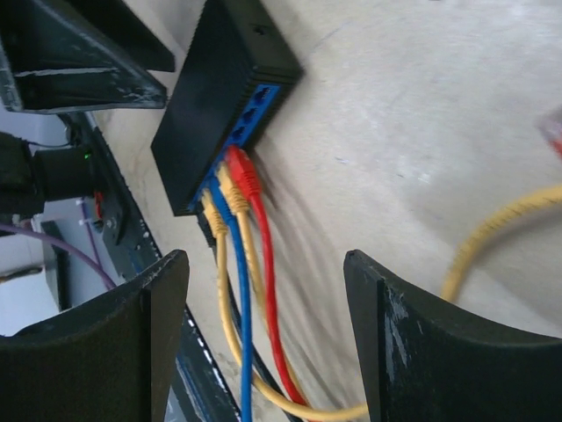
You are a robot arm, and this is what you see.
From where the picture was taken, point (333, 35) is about 185 mm away.
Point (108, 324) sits 75 mm from the camera.
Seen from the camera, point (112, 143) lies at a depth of 443 mm.
